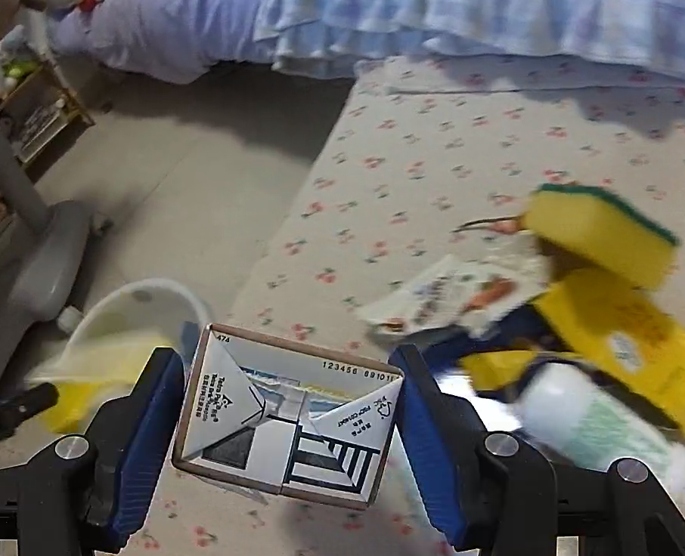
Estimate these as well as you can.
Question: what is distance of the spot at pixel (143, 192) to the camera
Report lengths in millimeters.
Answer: 1088 mm

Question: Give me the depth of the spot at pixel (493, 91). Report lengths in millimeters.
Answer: 374 mm

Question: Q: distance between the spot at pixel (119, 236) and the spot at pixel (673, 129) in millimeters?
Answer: 1086 mm

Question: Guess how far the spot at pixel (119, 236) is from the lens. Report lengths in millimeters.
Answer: 1023 mm

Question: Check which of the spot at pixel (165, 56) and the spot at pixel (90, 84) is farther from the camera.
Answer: the spot at pixel (90, 84)

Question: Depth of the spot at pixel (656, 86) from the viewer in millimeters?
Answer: 299 mm

